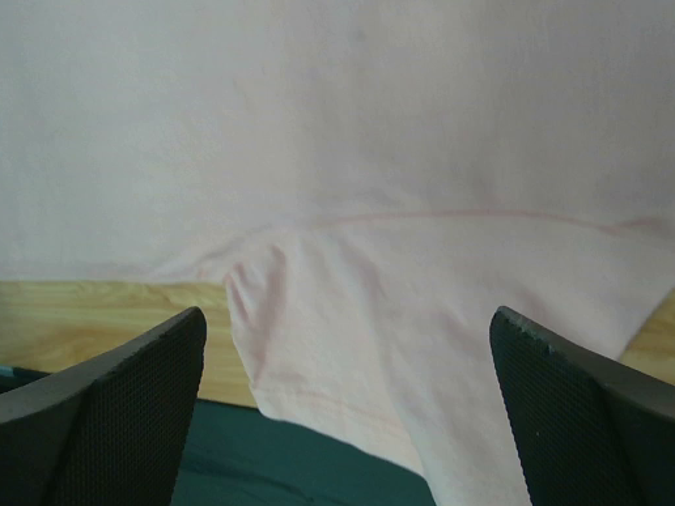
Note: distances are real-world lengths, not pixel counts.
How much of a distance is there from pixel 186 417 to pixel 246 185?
154mm

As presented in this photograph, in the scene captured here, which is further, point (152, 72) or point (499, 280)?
point (152, 72)

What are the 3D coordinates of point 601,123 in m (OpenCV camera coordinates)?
(0.095, -0.046, 0.178)

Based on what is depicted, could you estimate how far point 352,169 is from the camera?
232mm

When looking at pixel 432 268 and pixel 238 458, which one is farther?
pixel 238 458

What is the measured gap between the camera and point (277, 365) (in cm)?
30.0

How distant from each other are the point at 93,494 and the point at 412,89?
17.7 centimetres

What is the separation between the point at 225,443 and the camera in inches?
13.68

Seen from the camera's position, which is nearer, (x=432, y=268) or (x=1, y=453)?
(x=1, y=453)

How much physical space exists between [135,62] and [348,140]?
0.433 feet

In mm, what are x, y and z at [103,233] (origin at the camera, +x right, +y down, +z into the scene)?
(-153, -13, 336)

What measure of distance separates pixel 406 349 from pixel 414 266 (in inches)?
1.81

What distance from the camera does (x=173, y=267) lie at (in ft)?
1.033

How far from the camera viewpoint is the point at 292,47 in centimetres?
22.6

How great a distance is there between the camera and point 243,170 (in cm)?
26.2

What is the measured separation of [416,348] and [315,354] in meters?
0.062

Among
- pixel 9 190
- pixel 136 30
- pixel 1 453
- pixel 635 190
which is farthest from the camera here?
pixel 9 190

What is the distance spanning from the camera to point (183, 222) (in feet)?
0.974

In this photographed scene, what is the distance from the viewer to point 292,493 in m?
0.329

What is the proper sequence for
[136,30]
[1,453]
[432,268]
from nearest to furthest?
[1,453] < [432,268] < [136,30]

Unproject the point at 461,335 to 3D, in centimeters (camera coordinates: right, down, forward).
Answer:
(5.8, 3.8, 23.5)

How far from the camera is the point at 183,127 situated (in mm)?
272

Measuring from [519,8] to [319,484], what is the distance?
27.8 centimetres
